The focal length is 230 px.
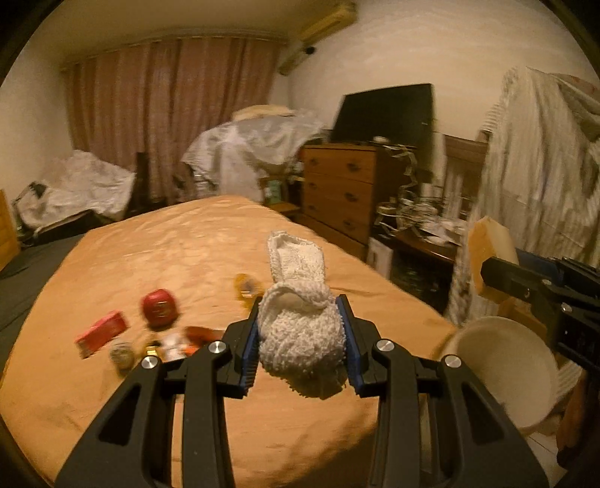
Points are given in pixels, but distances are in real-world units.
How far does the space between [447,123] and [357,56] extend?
3.538ft

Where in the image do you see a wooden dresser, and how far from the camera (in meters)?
(345, 195), 1.484 meters

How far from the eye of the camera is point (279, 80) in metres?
2.422

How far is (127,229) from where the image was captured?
93.8cm

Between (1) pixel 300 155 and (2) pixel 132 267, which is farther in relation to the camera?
(1) pixel 300 155

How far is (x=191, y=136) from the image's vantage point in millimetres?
2118

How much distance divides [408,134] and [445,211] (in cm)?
56.7

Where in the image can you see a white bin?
(499, 368)

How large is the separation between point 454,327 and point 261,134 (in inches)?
82.93

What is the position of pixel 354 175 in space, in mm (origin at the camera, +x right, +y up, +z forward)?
(330, 453, 1361)

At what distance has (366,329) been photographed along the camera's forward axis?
8.7cm

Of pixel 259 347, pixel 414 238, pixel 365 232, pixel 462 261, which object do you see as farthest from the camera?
pixel 365 232

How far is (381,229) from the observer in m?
1.264

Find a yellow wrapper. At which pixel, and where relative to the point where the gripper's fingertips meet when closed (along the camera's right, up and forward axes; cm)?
(246,285), offset (-11.3, -4.1, 32.3)

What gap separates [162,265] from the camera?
2.015 ft

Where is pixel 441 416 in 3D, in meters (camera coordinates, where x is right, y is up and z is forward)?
(0.043, -0.052, 0.047)

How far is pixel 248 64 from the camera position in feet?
6.934

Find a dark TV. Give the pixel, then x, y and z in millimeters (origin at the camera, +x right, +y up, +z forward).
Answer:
(386,113), at (608, 967, 1365)

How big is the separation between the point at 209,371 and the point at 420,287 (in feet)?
3.487

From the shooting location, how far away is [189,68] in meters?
1.759

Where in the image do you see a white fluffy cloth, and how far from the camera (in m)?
[300, 323], 0.090 m

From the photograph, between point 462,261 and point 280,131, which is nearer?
point 462,261

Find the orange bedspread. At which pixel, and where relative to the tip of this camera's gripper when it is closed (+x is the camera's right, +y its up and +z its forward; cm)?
[169,255], offset (-43.7, 1.0, 53.8)
